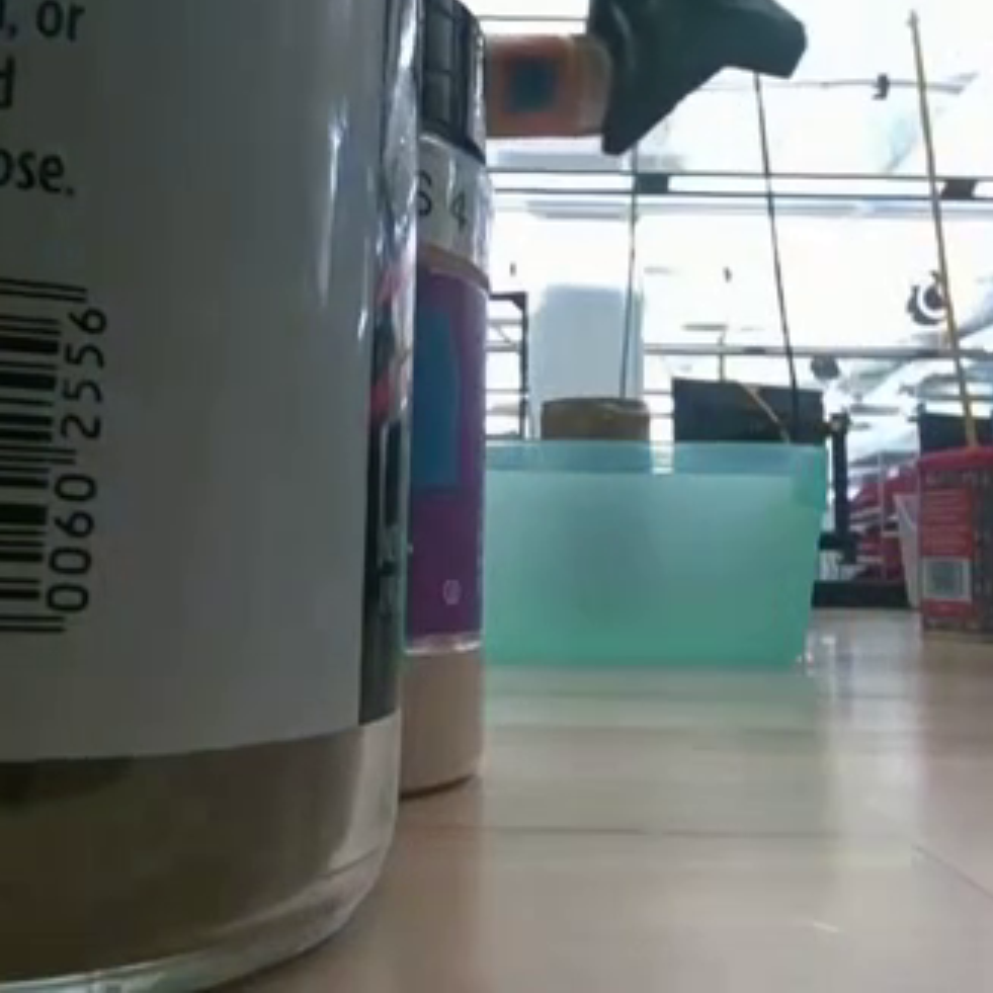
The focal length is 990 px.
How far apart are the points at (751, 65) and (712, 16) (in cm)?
2.7
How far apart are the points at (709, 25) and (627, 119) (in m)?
0.101
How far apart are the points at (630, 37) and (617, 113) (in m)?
0.055
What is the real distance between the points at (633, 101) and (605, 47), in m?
0.051
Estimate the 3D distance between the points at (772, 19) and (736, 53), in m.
0.017
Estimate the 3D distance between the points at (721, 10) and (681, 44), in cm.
1.8
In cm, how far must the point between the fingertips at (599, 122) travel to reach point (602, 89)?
2.1
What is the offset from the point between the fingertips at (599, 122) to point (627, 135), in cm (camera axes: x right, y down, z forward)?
1.0, 1.2, -2.1
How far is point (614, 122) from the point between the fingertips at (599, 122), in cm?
3.0
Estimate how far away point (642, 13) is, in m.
0.385
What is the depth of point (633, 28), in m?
0.402
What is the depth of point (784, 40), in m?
0.370
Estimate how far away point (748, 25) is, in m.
0.364
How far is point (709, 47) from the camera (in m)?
0.367
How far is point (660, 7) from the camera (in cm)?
37.0
